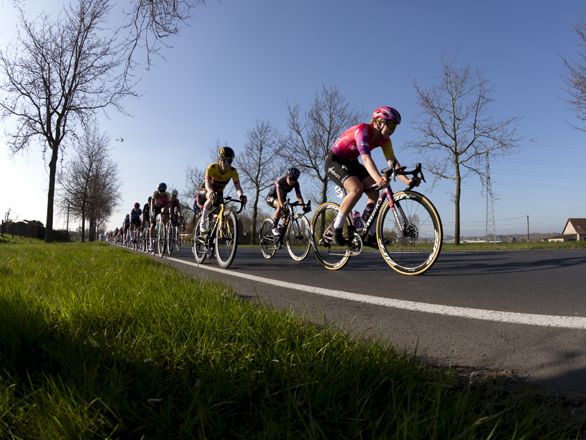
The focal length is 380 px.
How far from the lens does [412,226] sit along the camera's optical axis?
5.16 metres

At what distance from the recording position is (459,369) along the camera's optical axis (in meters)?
1.56

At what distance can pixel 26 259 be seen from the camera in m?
6.70

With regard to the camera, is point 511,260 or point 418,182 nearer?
point 418,182

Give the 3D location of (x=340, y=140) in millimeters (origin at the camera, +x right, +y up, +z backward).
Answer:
(748, 1233, -5886)

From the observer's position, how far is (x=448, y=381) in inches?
53.6

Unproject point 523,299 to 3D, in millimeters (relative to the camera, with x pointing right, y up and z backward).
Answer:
(1834, -635, -2873)

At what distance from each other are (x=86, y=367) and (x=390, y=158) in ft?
15.2

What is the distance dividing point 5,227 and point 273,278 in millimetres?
45105

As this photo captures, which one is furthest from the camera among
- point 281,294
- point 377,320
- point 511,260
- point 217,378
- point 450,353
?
point 511,260

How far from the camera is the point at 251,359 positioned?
164 centimetres

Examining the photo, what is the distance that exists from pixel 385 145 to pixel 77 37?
71.4ft

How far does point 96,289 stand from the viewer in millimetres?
3275

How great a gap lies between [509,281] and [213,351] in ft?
10.8

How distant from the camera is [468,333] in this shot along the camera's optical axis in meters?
2.10

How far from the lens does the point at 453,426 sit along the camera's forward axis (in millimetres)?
1050

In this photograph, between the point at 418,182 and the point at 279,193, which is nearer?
the point at 418,182

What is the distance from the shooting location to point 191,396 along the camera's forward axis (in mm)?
1390

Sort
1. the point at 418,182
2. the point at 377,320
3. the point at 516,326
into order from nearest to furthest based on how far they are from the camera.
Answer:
the point at 516,326 → the point at 377,320 → the point at 418,182

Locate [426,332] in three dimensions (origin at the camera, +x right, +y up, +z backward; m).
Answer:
(0.79, -0.66, -2.20)

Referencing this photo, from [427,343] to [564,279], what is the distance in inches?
105

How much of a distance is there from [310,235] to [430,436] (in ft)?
18.8

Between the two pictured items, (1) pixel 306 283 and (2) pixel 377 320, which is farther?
(1) pixel 306 283
